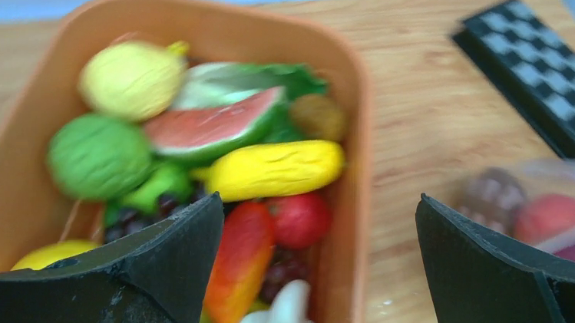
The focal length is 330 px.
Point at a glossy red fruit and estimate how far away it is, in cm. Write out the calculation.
Location: (302, 214)
Opposite edges: (295, 195), (308, 247)
Apparent span = √((308 - 295)² + (247 - 195)²) = 54 px
Physical span ≈ 5.4 cm
Depth = focal length × physical span / apparent span = 330 × 5.4 / 54 = 33.0 cm
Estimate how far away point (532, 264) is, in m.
0.08
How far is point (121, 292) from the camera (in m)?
0.07
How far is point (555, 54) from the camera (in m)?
0.57
